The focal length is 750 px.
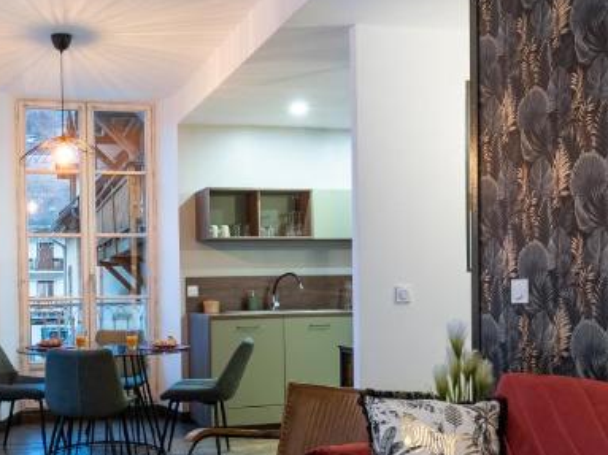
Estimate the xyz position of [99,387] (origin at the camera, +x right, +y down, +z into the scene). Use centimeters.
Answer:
(-128, 100, 445)

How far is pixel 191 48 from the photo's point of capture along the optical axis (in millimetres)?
5640

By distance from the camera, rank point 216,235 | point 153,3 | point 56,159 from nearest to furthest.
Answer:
point 153,3
point 56,159
point 216,235

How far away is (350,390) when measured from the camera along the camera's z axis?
10.5ft

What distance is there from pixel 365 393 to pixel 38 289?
14.8 feet

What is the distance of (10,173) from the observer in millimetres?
6336

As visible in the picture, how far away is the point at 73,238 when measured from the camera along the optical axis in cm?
656

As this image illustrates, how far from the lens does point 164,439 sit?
550 cm

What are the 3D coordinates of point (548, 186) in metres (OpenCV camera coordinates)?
(0.90, -0.14, 3.04)

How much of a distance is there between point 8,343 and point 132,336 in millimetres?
1333

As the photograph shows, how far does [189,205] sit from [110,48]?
1862 mm

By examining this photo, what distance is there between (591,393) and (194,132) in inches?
208

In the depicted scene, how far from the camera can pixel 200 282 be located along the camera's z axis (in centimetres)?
690

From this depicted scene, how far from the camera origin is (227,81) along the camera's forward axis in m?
5.55

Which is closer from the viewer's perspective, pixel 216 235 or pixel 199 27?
pixel 199 27

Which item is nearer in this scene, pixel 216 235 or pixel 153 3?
pixel 153 3

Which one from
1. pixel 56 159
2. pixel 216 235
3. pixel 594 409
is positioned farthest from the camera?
pixel 216 235

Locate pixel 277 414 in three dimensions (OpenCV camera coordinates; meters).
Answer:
(-0.25, 1.60, 6.24)

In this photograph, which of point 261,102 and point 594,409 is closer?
point 594,409

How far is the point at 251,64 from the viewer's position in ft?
17.0

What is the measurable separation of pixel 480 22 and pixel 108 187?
4153 mm

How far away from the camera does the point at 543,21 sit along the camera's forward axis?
310cm

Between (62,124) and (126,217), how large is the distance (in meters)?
1.00
